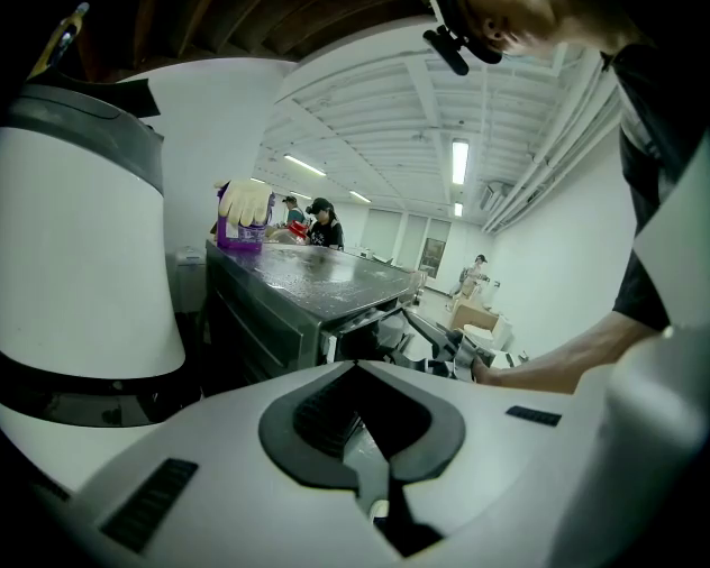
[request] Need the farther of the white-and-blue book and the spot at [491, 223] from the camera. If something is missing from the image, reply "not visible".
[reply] not visible
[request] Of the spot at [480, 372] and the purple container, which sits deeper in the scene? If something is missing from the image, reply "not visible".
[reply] purple container
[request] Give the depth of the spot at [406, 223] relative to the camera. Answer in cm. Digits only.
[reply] 452
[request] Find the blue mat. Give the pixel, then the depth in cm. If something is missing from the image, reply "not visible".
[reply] not visible
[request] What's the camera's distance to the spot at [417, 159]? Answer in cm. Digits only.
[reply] 254
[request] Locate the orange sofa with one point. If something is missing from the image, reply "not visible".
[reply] not visible
